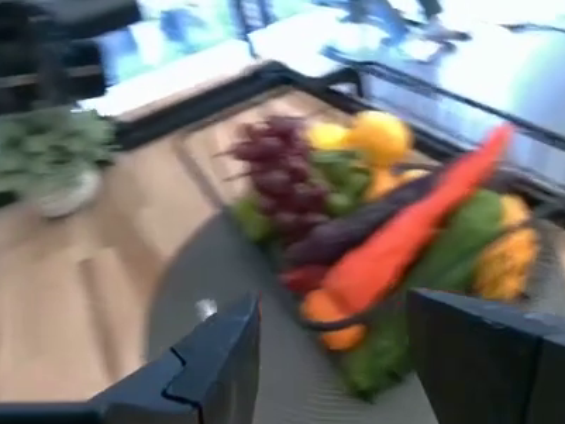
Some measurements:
**What distance is the carrot at 412,235 from the camera at? Roughly is fine.**
27cm

**What distance is the spot at pixel 479,326 from the camera at? Roughly is fine.**
7cm

**What distance is the spot at pixel 406,241 from the camera at? Roughly is fine.**
27cm

**What distance is the spot at pixel 554,31 from the camera at? Roughly is fine.**
281cm

**What distance is the spot at pixel 274,402 from the camera at? Roughly is fine.**
33cm

